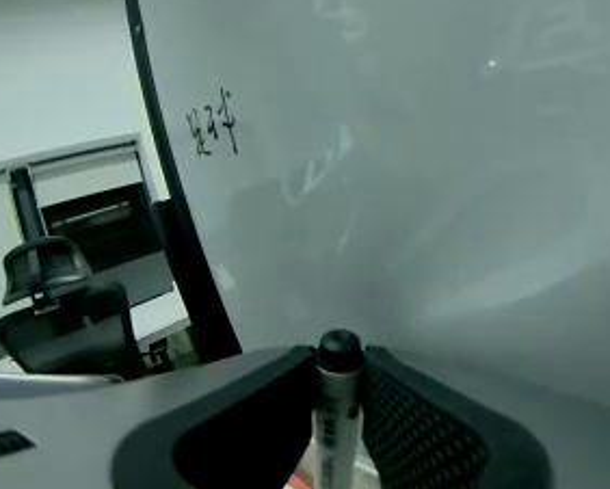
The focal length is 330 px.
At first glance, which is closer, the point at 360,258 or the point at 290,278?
the point at 360,258

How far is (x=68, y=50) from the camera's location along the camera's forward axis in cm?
167.0

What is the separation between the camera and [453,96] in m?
0.067

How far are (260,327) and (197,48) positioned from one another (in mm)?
151

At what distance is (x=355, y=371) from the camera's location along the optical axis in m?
0.105

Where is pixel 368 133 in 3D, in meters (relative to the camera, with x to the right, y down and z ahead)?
(0.018, -0.032, 0.089)

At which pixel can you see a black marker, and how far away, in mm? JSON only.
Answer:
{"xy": [336, 440], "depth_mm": 116}

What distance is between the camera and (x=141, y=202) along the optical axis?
2170 millimetres

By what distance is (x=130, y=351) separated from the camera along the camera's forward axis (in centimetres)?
125.9

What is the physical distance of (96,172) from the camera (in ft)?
6.446

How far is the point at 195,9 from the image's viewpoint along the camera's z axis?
131mm

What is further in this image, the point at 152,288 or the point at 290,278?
the point at 152,288

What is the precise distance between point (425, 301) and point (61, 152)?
7.695 ft

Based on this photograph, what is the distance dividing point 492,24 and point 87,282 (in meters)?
1.319

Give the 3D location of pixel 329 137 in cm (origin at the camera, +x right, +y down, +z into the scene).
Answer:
(0.8, -3.4, 10.1)

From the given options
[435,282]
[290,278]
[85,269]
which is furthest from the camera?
[85,269]

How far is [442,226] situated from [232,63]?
0.107 metres

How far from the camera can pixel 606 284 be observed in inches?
2.24
